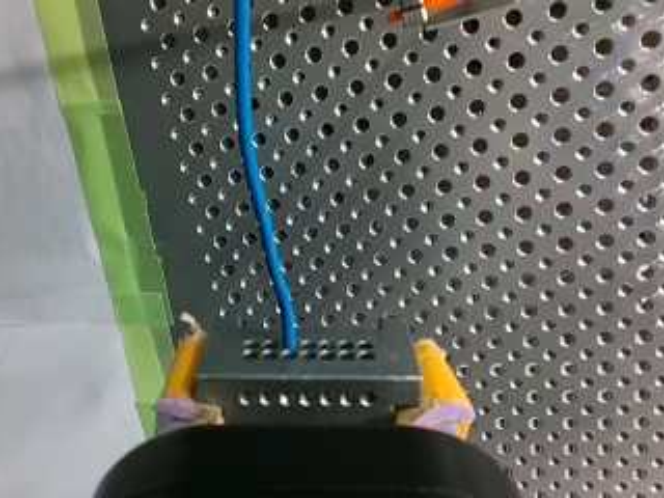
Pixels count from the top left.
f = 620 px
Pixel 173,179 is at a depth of 38 centimeters.
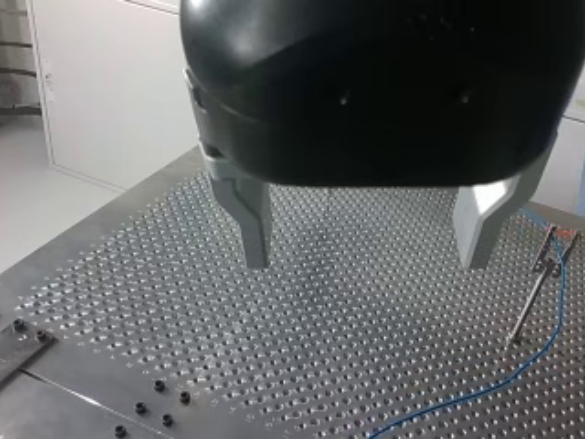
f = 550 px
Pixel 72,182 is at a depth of 211 centimeters.
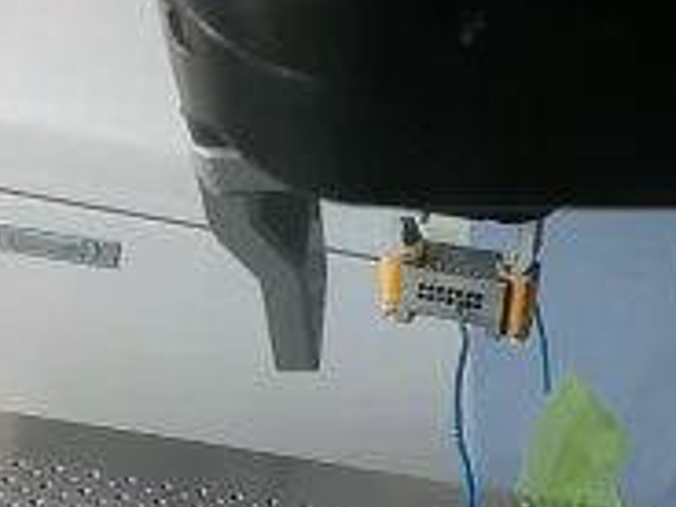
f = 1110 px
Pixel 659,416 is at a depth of 93 centimeters.
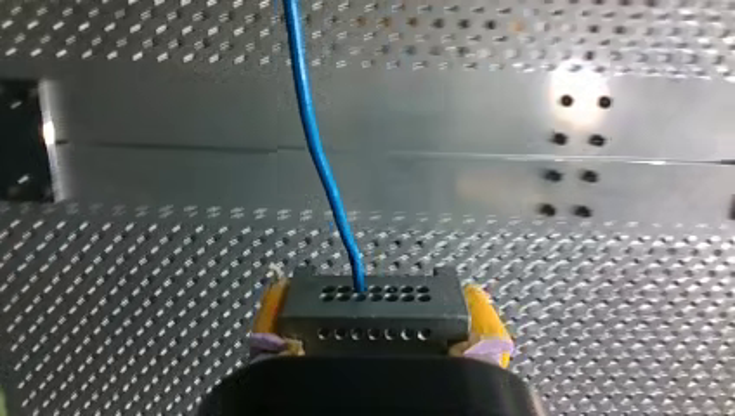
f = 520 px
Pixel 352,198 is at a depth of 44 centimeters.
